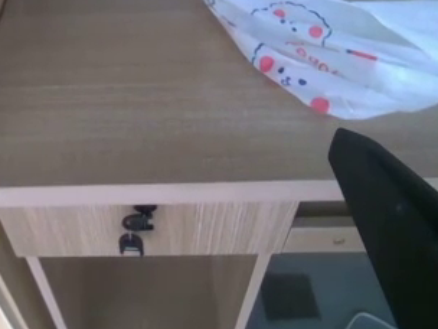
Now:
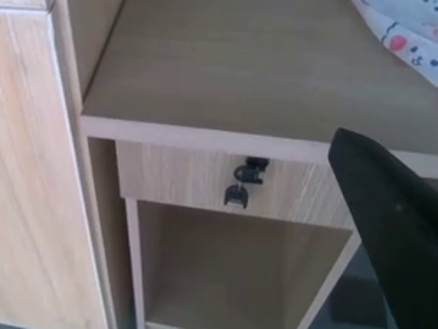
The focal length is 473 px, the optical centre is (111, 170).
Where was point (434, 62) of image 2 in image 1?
[301, 81]
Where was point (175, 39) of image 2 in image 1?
[45, 84]
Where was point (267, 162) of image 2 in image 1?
[154, 208]
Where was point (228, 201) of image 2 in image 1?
[123, 249]
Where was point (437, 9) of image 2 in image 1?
[294, 29]
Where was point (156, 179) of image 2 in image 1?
[48, 238]
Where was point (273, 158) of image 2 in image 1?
[159, 203]
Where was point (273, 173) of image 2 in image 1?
[164, 217]
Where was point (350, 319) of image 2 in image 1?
[286, 315]
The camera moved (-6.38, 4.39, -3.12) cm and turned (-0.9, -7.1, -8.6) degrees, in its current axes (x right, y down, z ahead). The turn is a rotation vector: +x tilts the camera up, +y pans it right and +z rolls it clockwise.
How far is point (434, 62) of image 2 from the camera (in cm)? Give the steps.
In image 1: (301, 81)
Lens distortion: small
With the camera's turn undone = (301, 81) rotated by (0.9, 7.1, 8.6) degrees = (386, 103)
Shift in x = 386 - 434 = -48 px
Pixels from centre = 386 - 111 = 275 px
Depth = (focal length * move right - pixels from centre * move ahead) / shift = (473 * (-6.38) - 275 * (-3.12)) / (-48) = (-3017.74 - (-858)) / (-48) = -2159.74 / (-48) = 45.0 cm
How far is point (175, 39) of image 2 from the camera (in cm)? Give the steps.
In image 1: (45, 84)
Lens distortion: small
With the camera's turn undone = (45, 84) rotated by (0.9, 7.1, 8.6) degrees = (118, 73)
Shift in x = 118 - 175 = -57 px
Pixels from centre = 118 - 111 = 7 px
Depth = (focal length * move right - pixels from centre * move ahead) / shift = (473 * (-6.38) - 7 * (-3.12)) / (-57) = (-3017.74 - (-21.84)) / (-57) = -2995.9 / (-57) = 52.6 cm
